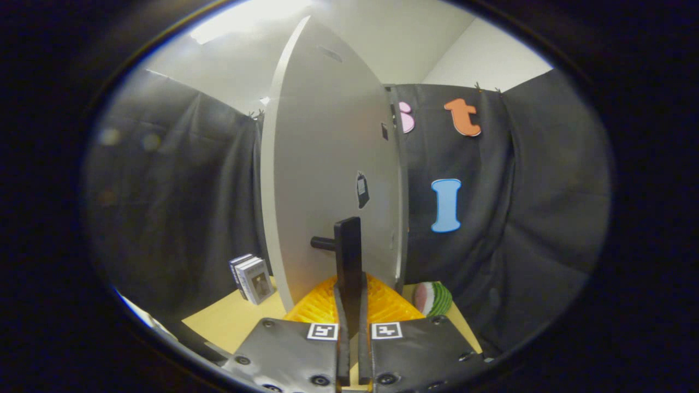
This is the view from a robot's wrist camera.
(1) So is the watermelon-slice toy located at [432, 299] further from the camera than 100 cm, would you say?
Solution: no
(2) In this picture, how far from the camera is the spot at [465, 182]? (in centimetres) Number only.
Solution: 74.1
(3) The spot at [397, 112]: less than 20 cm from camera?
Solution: no
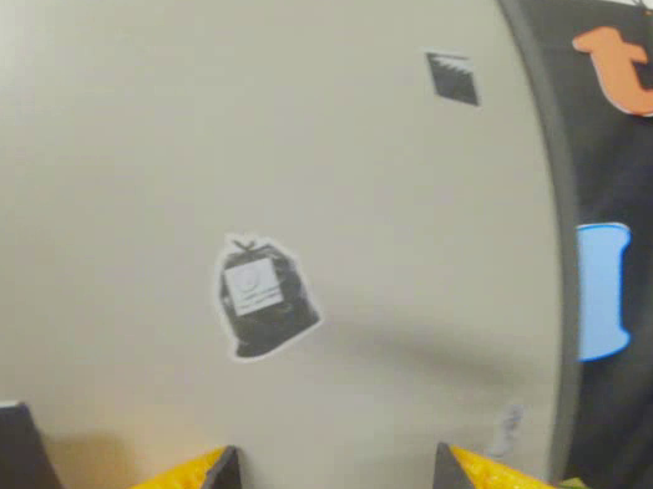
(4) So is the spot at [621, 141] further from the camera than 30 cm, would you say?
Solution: yes
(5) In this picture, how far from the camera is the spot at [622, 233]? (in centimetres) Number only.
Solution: 62.0
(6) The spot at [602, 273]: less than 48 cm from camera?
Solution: no
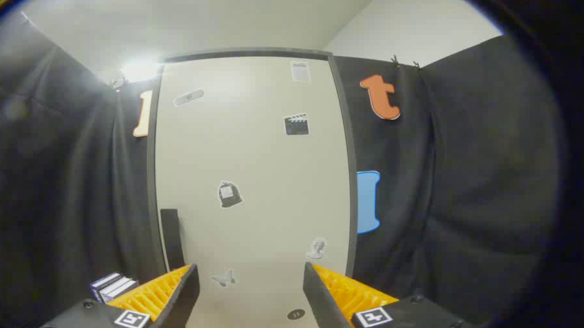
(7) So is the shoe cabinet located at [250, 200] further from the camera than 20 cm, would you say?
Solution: yes
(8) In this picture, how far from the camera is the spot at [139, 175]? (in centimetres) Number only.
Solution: 79.4
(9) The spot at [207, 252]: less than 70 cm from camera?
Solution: yes
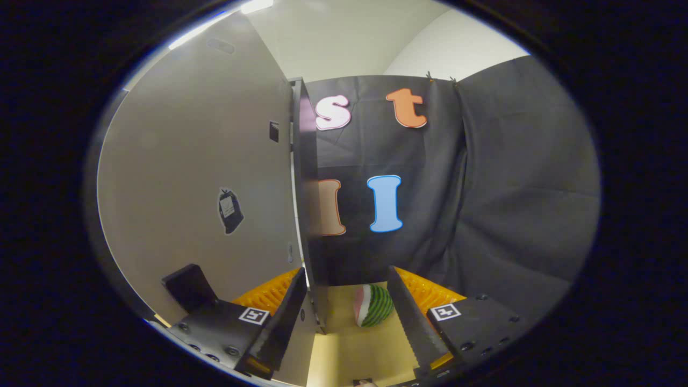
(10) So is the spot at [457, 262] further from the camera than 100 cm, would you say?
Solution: no
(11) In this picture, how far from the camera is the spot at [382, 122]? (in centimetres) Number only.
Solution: 72.5
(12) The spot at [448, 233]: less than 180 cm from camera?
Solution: yes
